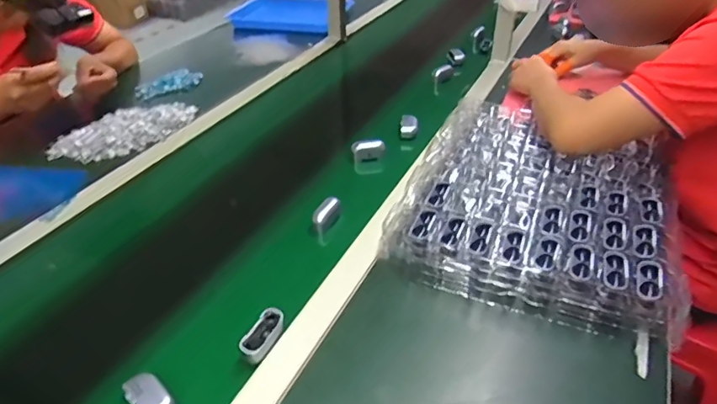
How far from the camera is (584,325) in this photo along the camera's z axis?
0.586m

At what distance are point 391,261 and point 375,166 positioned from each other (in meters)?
0.290

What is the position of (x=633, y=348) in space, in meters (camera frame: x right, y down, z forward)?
(0.305, 0.162, 0.576)

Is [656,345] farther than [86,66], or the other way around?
[86,66]

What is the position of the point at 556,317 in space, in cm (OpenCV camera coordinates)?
(22.8, 13.3, 59.6)

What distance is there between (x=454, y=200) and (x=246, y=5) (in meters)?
1.136

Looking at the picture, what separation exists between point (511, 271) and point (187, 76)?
883 mm

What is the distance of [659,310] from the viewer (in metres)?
0.558

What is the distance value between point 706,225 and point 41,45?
1306mm

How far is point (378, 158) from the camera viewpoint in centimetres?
90.0

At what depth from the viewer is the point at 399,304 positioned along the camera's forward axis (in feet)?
2.068

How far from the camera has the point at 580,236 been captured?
0.645 meters

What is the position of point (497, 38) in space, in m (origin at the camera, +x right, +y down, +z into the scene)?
(0.324, -0.380, 1.204)

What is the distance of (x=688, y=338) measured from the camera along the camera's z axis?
911 millimetres

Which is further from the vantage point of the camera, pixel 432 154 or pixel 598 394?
pixel 432 154

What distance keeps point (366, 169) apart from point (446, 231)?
0.286m

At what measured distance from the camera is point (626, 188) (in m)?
0.713

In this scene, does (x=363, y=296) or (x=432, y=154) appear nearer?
(x=363, y=296)

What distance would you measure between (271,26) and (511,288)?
109.8 cm

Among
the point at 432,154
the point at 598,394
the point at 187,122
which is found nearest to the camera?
the point at 598,394

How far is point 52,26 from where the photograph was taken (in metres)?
0.907

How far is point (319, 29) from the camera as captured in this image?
1405 mm

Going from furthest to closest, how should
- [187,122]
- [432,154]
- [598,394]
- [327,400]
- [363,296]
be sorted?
[187,122]
[432,154]
[363,296]
[327,400]
[598,394]
